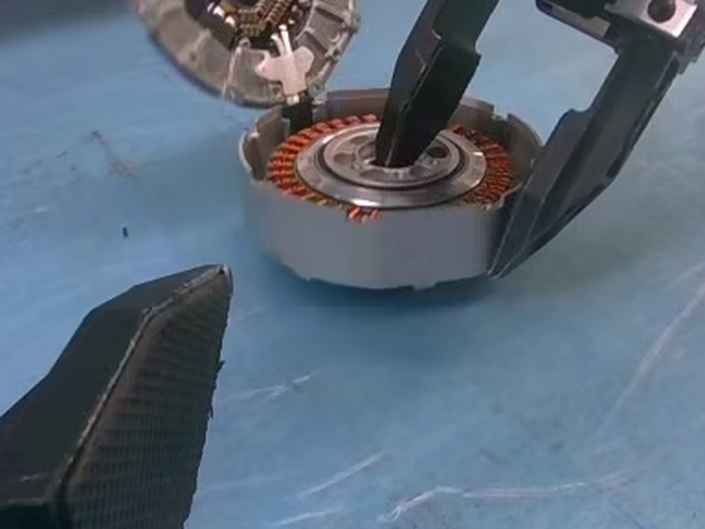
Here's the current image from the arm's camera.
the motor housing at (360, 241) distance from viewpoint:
0.195 meters
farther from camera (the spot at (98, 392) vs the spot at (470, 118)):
the spot at (470, 118)
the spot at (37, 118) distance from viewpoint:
0.358 meters
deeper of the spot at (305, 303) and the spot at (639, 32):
the spot at (305, 303)
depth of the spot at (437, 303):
0.218 meters
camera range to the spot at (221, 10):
0.237 meters
